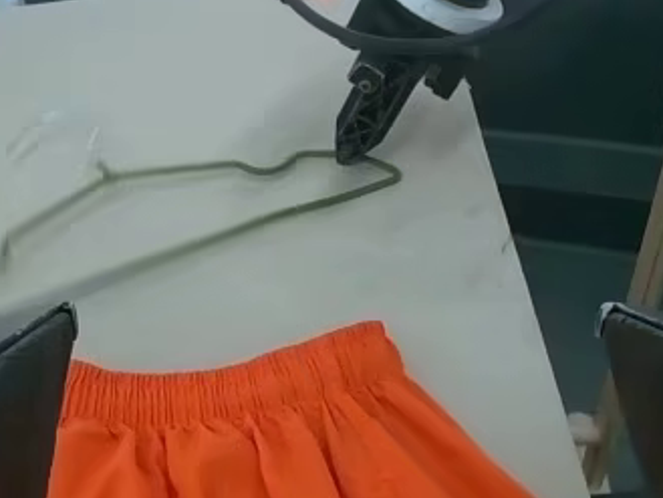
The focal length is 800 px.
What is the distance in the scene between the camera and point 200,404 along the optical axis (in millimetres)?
312

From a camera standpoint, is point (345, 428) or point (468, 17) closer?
point (345, 428)

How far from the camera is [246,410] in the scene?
1.002 ft

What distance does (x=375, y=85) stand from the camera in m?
0.433

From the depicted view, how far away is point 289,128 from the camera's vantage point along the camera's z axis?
506mm

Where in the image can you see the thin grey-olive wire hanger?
[204, 240]

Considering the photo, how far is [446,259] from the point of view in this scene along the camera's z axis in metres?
0.402

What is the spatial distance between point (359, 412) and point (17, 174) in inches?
11.70

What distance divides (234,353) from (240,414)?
0.061 metres

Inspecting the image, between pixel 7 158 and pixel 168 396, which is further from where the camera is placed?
pixel 7 158

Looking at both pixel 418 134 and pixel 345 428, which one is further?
pixel 418 134

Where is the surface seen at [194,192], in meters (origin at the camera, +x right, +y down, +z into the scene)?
(-0.080, -0.033, 0.457)

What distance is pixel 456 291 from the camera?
384 mm

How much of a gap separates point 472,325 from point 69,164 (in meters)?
0.273

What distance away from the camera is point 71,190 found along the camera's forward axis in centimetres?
46.6

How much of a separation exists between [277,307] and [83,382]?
0.104 m

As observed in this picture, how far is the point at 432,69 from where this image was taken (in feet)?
1.426

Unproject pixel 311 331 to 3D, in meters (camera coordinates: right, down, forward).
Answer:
(-0.010, 0.038, 0.370)
